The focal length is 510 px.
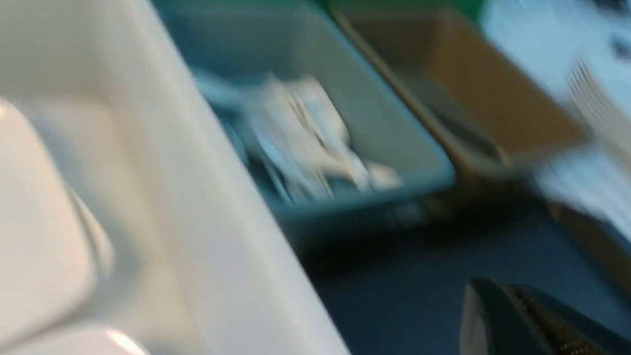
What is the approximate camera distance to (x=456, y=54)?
0.775 meters

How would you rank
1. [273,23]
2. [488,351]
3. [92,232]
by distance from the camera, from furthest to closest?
[273,23], [92,232], [488,351]

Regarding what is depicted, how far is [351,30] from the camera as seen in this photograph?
66.5cm

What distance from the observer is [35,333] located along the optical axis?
365 millimetres

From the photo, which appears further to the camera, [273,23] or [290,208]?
[273,23]

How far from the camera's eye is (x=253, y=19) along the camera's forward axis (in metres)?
0.611

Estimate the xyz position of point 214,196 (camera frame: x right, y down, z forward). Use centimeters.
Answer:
(-7.2, 1.3, 36.3)

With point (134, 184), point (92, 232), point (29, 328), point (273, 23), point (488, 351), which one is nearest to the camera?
point (488, 351)

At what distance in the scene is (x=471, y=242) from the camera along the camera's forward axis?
58.6 centimetres

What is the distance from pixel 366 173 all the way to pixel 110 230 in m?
0.282

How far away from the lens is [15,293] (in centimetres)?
38.5

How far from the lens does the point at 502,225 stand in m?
0.626

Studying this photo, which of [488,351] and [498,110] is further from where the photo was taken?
[498,110]

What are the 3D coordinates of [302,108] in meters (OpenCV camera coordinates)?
(-0.017, -0.088, 0.649)

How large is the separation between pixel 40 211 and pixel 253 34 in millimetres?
316

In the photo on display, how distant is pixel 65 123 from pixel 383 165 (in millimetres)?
357

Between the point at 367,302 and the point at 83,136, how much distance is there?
1.122 ft

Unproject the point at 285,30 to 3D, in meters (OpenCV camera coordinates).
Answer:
(-0.037, -0.185, 0.642)

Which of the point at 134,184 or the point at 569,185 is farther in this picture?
the point at 569,185

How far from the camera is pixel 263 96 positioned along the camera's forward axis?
2.141 ft

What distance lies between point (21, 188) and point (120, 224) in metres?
0.089

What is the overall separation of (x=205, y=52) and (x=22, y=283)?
330 millimetres

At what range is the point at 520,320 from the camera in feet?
0.321
